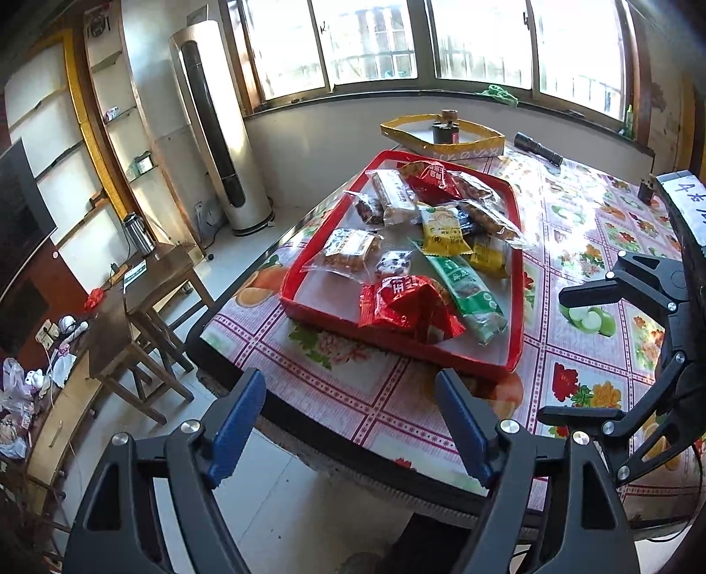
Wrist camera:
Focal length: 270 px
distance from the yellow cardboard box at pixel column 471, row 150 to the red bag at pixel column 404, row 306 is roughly 42 centimeters
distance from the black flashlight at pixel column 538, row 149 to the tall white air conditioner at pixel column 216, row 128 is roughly 176 centimeters
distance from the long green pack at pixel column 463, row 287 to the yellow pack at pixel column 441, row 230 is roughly 6 centimeters
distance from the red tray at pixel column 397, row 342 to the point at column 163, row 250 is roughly 173 centimeters
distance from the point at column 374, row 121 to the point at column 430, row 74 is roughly 45 centimeters
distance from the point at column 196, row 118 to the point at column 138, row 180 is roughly 57 centimeters
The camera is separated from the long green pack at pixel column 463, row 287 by 22 centimeters.
